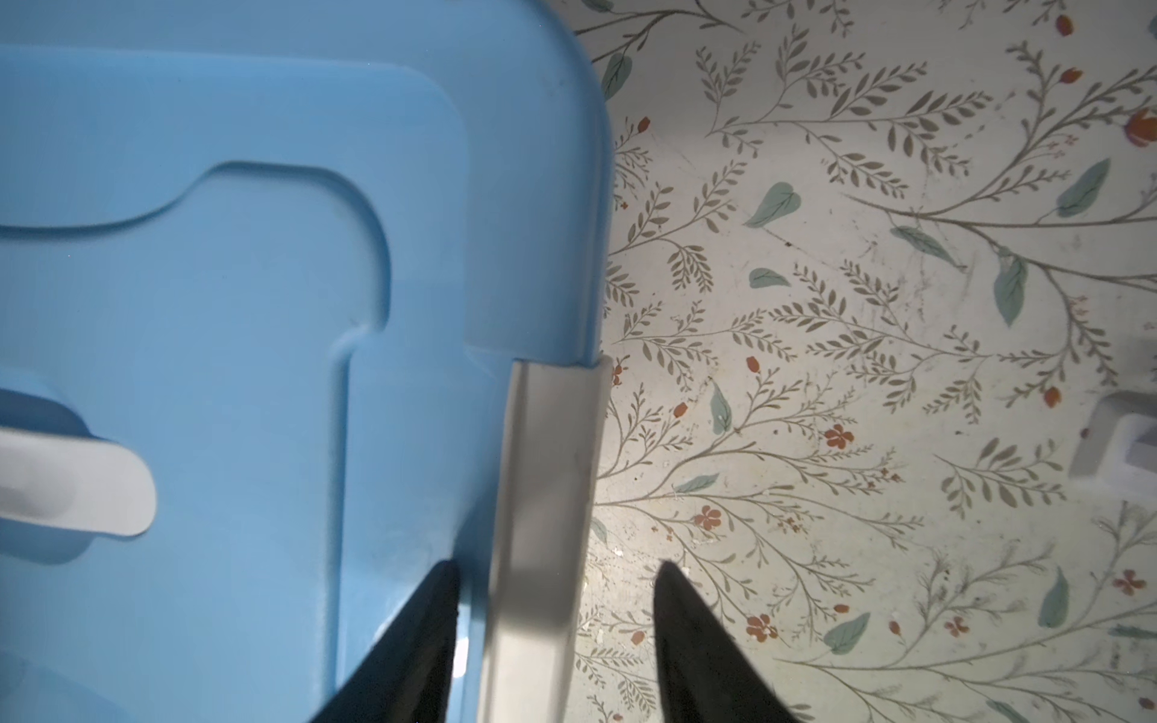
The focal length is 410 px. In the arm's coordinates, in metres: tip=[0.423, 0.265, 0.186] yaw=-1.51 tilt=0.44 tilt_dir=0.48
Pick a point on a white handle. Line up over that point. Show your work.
White handle: pixel (94, 498)
Where the gripper would land: (553, 583)
Offset right in the image ≈ -0.122 m
Offset up in the image ≈ 0.012 m
Image right, in the arm's axes = (cos(yaw), sin(yaw)) = (cos(-1.51), sin(-1.51)) = (0.061, -0.998)
Image up, in the arm's axes = (-sin(yaw), cos(yaw)) = (0.998, 0.061)
Move = offset right * image right + offset up * image up = -0.122 * (0.061, -0.998) + 0.012 * (0.998, 0.061) = (0.005, 0.122) m
Target = tip + move = (0.423, 0.265) + (0.005, 0.122) = (0.428, 0.387) m
Distance to move = sqrt(0.005^2 + 0.122^2) = 0.122 m
Lined up already (within 0.02 m)? 0.122 >= 0.02, so no
